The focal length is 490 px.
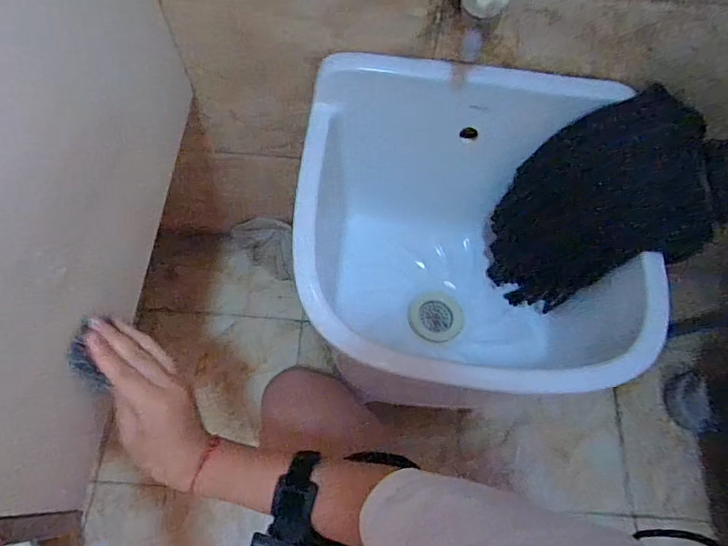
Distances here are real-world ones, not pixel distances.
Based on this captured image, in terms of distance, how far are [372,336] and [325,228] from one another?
0.17 metres

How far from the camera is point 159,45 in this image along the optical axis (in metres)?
0.53

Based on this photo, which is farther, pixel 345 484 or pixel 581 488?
pixel 581 488

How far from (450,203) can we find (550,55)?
231 millimetres

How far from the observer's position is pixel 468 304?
74.0cm

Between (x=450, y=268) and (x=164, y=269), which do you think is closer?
(x=450, y=268)

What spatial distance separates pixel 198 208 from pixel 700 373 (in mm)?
928

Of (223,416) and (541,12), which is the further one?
(223,416)

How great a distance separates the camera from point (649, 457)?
86.2cm

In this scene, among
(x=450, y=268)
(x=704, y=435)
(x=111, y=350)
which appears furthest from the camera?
(x=704, y=435)

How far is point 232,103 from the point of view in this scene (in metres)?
0.65

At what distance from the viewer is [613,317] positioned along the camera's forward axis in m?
0.57

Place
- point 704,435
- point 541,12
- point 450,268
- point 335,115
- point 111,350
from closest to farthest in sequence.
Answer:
point 111,350 < point 541,12 < point 335,115 < point 450,268 < point 704,435

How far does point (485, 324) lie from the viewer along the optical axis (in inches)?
28.48

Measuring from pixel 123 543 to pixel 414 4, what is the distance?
2.788 ft

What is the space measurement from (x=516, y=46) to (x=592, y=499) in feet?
2.42

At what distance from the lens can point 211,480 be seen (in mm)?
425

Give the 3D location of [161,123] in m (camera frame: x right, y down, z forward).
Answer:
(-0.227, -0.167, 0.550)

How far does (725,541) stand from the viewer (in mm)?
799

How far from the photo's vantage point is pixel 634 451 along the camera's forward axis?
0.87 meters

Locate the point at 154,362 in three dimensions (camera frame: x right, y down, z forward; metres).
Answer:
(-0.184, 0.079, 0.430)

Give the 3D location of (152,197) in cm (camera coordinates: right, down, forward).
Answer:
(-23.3, -8.3, 53.8)

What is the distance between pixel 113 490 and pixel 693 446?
97.7cm
